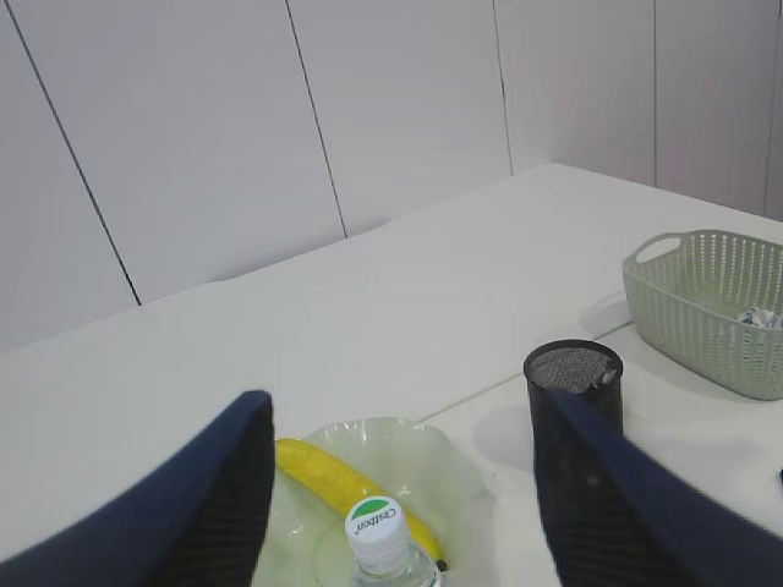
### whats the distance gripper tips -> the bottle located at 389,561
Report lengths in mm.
227 mm

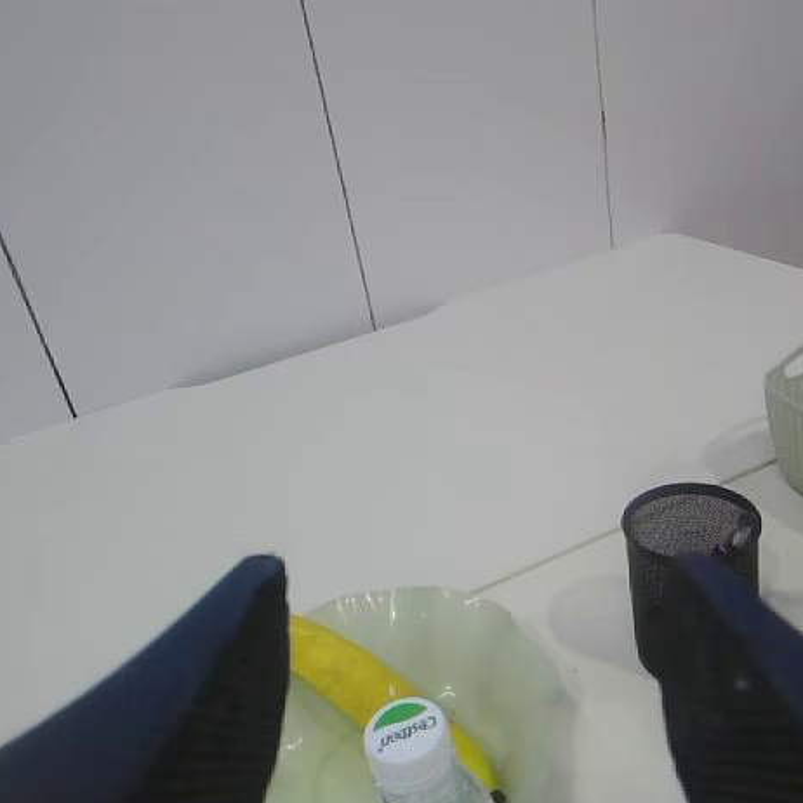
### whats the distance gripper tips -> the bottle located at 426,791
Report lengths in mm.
225 mm

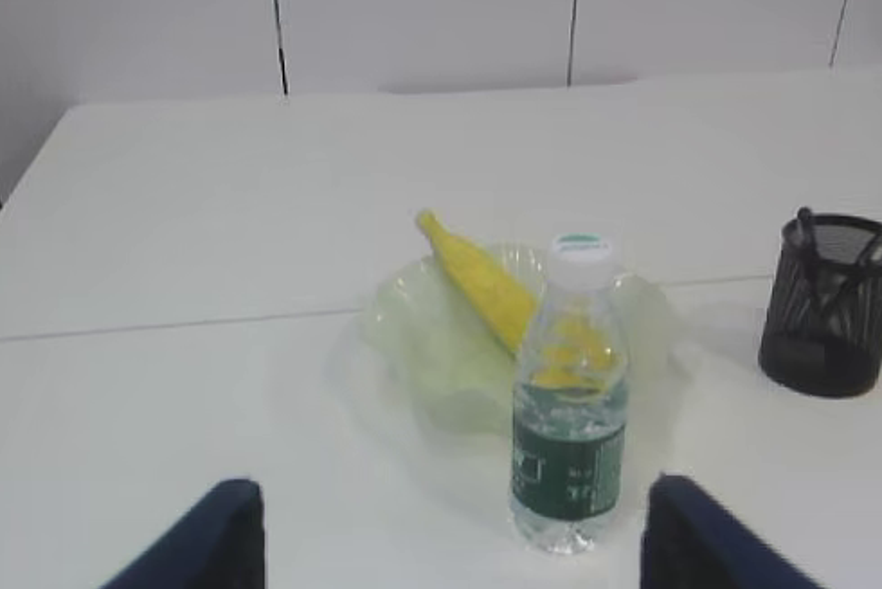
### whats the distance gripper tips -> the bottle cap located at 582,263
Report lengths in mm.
292 mm

